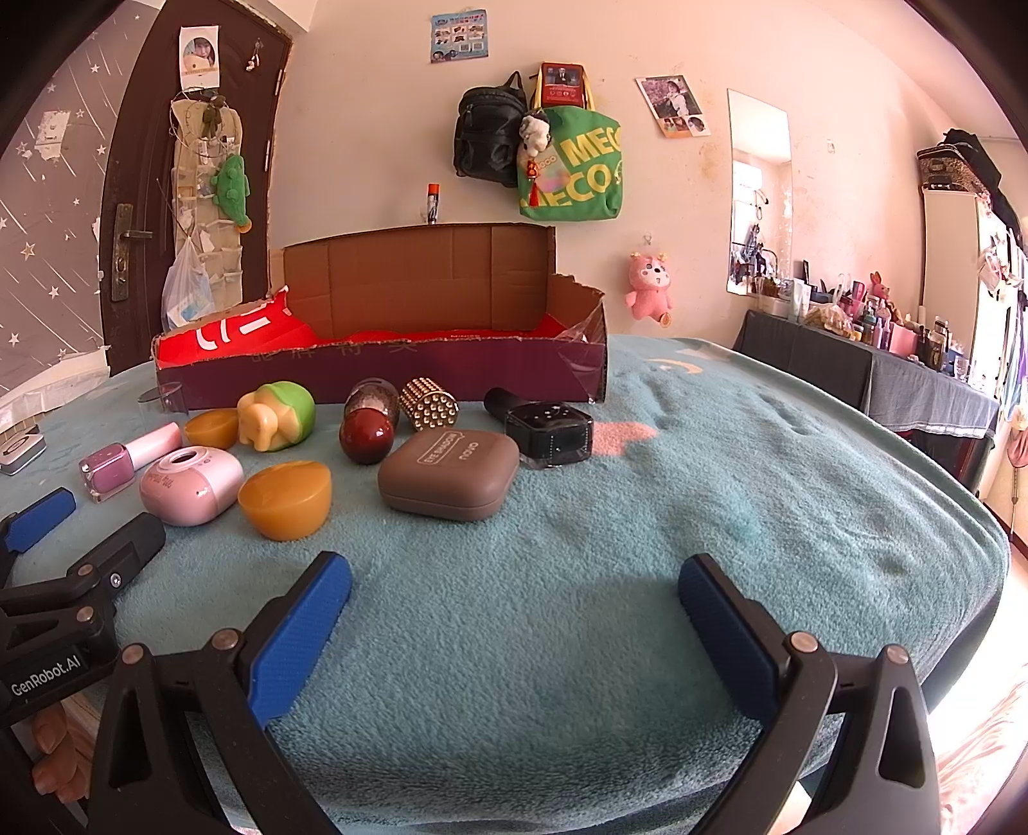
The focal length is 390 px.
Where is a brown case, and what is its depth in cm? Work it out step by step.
Location: (448, 474)
Edge pixels: (383, 462), (511, 482)
Apparent span = sqrt((511 - 383)**2 + (482 - 462)**2) = 130 px
Actual span ~ 4.8 cm
Distance = focal length * actual span / apparent span = 390 * 4.8 / 130 = 14.4 cm
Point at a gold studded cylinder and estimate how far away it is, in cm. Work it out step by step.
Location: (430, 407)
Edge pixels: (401, 407), (453, 398)
Apparent span = sqrt((453 - 401)**2 + (407 - 398)**2) = 53 px
Actual span ~ 2.9 cm
Distance = focal length * actual span / apparent span = 390 * 2.9 / 53 = 21.3 cm
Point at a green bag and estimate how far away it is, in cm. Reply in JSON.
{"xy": [579, 164], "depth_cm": 92.4}
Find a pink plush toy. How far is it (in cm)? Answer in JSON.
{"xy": [647, 273], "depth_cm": 113.7}
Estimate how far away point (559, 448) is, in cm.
17.4
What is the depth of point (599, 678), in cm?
8.0
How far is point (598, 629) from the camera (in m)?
0.094
